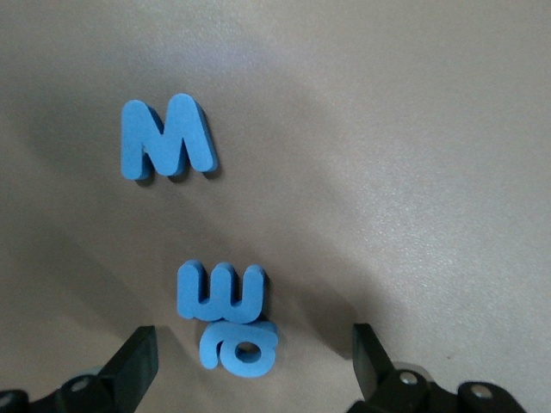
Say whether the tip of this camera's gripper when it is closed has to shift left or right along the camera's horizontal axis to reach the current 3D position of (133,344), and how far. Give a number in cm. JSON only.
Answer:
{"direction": "left", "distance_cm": 4.6}

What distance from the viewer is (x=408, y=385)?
0.329 ft

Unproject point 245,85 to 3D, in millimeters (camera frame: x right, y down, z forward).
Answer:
(-13, -51, 138)

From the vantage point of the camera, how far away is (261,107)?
0.454ft

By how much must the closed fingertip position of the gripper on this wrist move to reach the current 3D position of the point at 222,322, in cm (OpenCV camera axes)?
(-1.3, -1.1, -2.1)

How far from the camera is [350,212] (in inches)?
5.56

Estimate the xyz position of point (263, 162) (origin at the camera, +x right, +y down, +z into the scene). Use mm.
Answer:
(-6, -19, 141)

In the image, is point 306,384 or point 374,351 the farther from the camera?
point 306,384

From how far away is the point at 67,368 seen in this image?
6.14 inches

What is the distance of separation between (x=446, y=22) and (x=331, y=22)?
0.148 ft

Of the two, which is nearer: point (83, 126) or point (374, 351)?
point (374, 351)

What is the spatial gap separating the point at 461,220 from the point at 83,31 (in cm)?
17.8

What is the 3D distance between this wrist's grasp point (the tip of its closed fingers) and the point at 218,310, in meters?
0.031

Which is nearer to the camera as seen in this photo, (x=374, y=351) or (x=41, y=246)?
(x=374, y=351)

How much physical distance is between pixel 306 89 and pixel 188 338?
0.121 metres

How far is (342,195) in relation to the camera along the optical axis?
0.461 feet

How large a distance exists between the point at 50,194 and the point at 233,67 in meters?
0.098

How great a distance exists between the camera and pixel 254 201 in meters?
0.143

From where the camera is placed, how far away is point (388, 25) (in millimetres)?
132

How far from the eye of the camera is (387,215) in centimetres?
14.1

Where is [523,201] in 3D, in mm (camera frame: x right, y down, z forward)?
(103, -3, 137)

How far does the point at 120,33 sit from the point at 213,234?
3.64 inches

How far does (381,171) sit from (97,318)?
0.143 metres

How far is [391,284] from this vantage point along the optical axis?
14.4 cm

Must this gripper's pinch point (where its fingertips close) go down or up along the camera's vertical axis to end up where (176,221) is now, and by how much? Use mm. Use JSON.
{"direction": "up", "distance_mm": 54}
